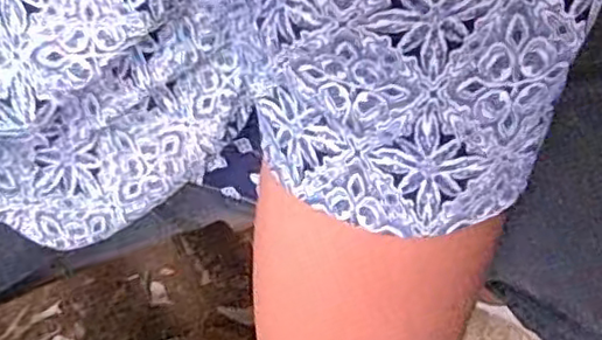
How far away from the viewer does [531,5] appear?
0.630 ft

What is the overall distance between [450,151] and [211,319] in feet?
1.480

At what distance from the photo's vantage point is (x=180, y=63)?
277 millimetres

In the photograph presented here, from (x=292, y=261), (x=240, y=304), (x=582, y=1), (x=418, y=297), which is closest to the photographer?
(x=582, y=1)

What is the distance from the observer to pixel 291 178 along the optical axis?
0.250 meters

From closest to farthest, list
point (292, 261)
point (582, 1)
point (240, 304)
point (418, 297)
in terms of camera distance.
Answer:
point (582, 1) < point (418, 297) < point (292, 261) < point (240, 304)

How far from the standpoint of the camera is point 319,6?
0.193 metres

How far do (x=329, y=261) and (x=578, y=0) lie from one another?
0.390 feet

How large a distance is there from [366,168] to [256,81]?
4.8 centimetres

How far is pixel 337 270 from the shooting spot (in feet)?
0.834

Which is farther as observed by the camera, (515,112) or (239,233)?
(239,233)

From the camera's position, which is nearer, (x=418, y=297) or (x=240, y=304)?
(x=418, y=297)

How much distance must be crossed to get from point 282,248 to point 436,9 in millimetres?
115

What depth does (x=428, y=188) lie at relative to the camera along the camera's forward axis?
221 millimetres

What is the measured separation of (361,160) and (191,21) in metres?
0.085

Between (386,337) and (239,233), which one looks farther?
(239,233)

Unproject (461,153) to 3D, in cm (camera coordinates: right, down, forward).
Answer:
(4.7, -0.5, 21.2)

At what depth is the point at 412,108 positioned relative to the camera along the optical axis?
0.210 m

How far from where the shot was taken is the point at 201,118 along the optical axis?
299 mm

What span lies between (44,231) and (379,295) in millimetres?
145

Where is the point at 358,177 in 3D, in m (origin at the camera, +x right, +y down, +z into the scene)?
(0.019, 0.002, 0.232)

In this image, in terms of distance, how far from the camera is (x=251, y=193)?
1.088 ft

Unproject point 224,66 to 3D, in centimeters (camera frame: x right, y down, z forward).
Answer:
(-2.7, -3.9, 29.1)
